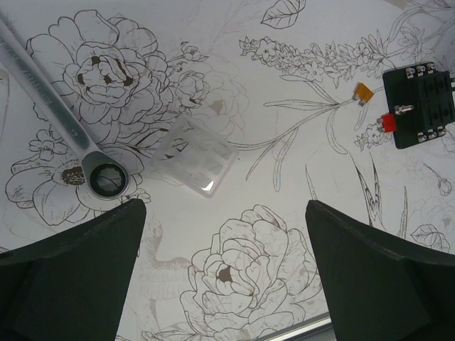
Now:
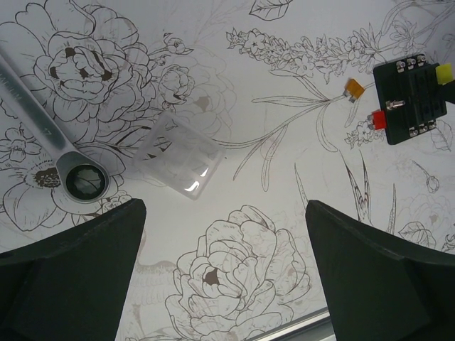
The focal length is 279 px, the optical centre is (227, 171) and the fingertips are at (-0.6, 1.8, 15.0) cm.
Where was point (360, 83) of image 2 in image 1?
[369, 87]
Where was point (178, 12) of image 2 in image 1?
[195, 22]
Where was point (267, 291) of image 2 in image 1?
[279, 290]
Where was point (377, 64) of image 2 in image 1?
[387, 69]
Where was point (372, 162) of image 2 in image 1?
[382, 164]
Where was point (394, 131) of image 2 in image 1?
[403, 136]
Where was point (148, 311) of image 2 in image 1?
[164, 306]
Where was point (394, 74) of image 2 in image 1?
[403, 80]
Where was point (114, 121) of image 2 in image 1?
[134, 123]
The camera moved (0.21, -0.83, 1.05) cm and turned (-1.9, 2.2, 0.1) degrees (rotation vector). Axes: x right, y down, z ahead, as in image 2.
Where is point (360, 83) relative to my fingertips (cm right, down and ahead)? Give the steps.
Same point in image 1: (369, 87)
Lens distortion: small
Without the rotation = (369, 87) rotated by (1.9, -2.2, -0.1) degrees = (357, 78)
Disparity in y = 78 - 83 = -5 px, too small to triangulate
Depth by eye: about 28.7 cm
Right of the camera: about 13.8 cm
Down from the camera: about -9.2 cm
From the fingertips = (right, down, depth) - fingertips = (13.8, -9.2, 28.7) - (-0.6, 1.8, 15.0) = (14.4, -11.0, 13.7) cm
Between the fingers? no
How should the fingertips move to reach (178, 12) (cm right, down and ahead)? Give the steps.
Same point in image 1: (195, 22)
Lens distortion: small
Without the rotation = (195, 22) rotated by (1.9, -2.2, -0.1) degrees = (183, 9)
Disparity in x = 183 - 178 = 5 px, too small to triangulate
Depth by eye: about 22.6 cm
Right of the camera = (x - centre x) * depth / focal length = (178 - 227) * 22.6 / 279 = -4.0 cm
Down from the camera = (y - centre y) * depth / focal length = (12 - 171) * 22.6 / 279 = -12.9 cm
From the fingertips = (right, down, depth) - fingertips = (-4.0, -12.9, 22.6) - (-0.6, 1.8, 15.0) = (-3.4, -14.7, 7.6) cm
Between the fingers? no
